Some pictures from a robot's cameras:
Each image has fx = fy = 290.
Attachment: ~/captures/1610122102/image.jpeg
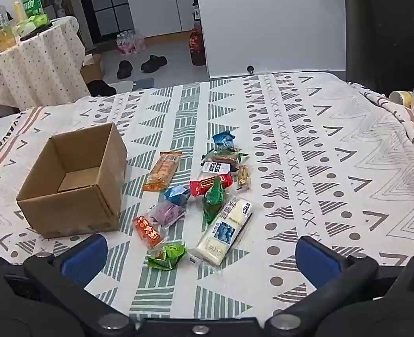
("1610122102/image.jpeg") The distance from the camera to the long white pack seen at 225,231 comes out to 16.1 inches.
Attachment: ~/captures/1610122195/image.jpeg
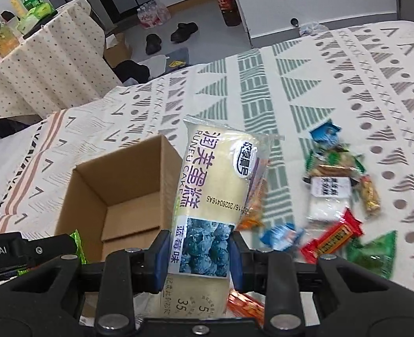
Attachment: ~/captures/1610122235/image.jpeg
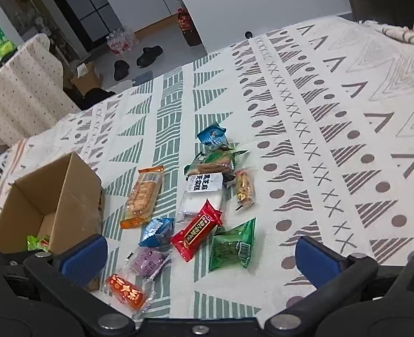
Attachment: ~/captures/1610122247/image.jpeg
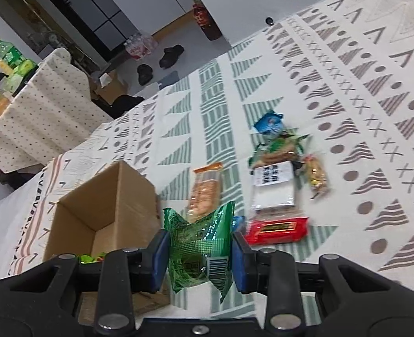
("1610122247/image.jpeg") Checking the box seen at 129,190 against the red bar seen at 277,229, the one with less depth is the red bar.
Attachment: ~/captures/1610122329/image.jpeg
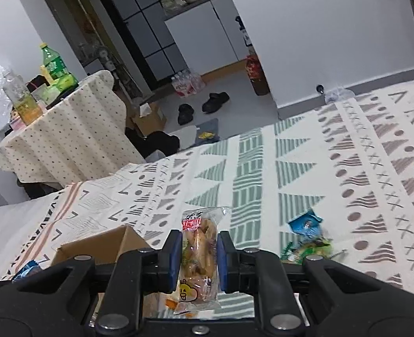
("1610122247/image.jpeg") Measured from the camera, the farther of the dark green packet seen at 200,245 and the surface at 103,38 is the surface at 103,38.
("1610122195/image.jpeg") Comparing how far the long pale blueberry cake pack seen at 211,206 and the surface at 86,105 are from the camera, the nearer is the long pale blueberry cake pack seen at 211,206.
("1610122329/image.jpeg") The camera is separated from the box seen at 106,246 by 16.1 inches.
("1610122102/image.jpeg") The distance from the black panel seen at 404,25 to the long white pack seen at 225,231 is 30.2 inches.
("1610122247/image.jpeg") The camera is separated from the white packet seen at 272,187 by 13.0 inches.
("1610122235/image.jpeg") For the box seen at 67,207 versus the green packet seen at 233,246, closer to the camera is the green packet.
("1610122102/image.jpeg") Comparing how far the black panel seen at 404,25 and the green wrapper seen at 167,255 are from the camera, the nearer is the green wrapper.
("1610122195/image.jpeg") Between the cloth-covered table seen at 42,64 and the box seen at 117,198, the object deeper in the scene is the cloth-covered table.
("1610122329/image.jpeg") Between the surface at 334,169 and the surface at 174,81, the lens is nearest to the surface at 334,169.
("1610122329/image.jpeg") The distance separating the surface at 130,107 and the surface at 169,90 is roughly 34.1 inches.
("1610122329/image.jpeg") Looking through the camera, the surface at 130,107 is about 93.1 inches away.
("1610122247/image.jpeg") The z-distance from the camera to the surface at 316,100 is 15.7 inches.
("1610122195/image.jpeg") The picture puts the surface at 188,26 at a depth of 77.0 inches.
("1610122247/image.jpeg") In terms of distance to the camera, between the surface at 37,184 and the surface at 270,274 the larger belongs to the surface at 37,184.
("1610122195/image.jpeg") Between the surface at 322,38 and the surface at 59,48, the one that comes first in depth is the surface at 322,38.
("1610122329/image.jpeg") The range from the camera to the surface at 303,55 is 54.6 inches.
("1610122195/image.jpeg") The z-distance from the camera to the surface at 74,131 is 28.2 inches.
